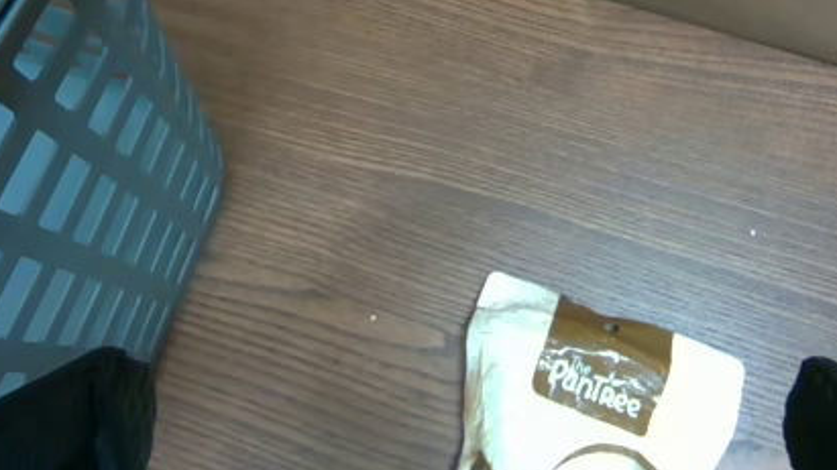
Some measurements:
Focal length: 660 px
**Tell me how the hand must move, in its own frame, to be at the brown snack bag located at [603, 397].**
Go 7.6 centimetres right, 20.3 centimetres down and 19.2 centimetres forward.

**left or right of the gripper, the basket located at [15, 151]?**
left

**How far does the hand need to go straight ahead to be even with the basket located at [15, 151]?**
Looks like 9.6 centimetres.

